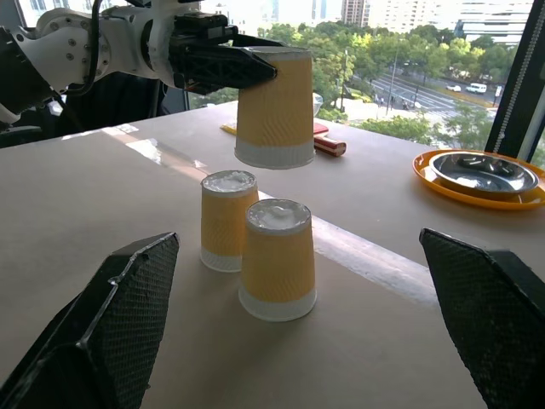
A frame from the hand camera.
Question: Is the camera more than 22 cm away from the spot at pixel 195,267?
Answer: Yes.

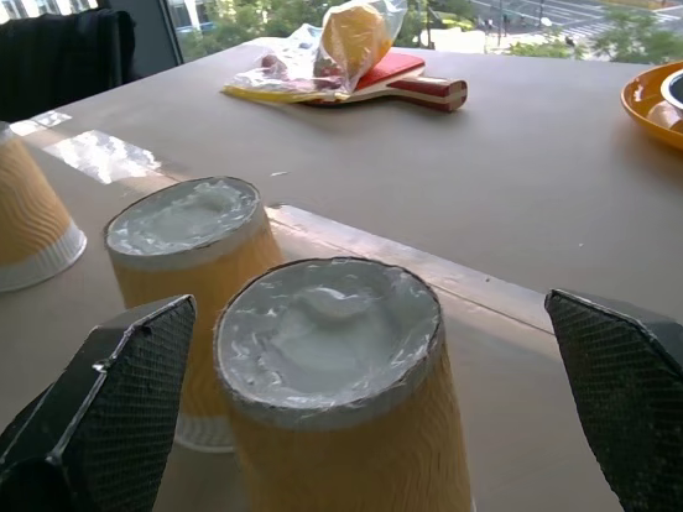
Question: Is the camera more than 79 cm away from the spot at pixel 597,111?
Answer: No.

